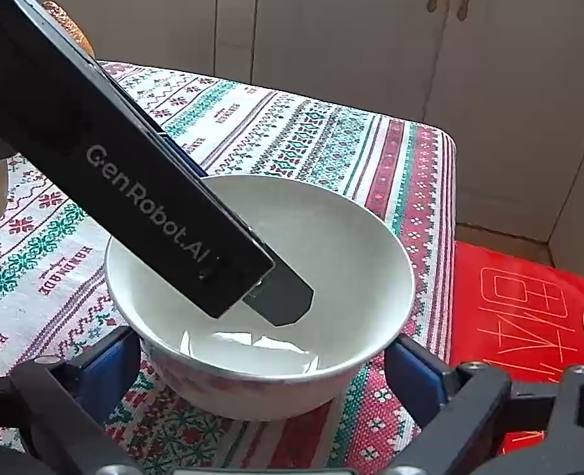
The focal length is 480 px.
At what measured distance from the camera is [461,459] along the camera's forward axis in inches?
2.54

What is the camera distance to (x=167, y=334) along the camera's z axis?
16.4 centimetres

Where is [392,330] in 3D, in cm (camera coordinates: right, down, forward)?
(3.0, 2.8, 14.1)

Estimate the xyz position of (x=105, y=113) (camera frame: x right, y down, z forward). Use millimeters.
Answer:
(-33, -22, 80)

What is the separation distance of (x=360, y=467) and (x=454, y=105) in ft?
3.021

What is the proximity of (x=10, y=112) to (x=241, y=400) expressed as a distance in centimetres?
9.6

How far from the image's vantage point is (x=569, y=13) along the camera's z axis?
0.774 metres

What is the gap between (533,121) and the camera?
0.926 meters

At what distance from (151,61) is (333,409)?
3.408 ft

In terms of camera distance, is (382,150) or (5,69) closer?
(5,69)

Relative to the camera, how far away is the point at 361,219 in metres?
0.186

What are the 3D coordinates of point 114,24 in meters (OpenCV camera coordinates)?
(-0.406, -0.494, 1.001)

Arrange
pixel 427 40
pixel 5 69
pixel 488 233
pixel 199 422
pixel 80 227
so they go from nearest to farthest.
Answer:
1. pixel 5 69
2. pixel 199 422
3. pixel 80 227
4. pixel 427 40
5. pixel 488 233

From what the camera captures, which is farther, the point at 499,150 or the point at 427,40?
the point at 499,150

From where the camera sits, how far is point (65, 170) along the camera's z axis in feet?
0.266

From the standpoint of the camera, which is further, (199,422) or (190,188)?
(199,422)

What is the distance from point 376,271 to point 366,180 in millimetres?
164

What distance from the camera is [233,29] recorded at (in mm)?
966

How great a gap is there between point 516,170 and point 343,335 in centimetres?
97.1

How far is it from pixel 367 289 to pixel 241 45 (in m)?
0.925

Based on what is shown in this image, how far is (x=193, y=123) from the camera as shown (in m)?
0.377

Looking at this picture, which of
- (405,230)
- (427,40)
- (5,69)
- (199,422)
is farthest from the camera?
(427,40)

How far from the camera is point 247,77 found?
3.357 ft
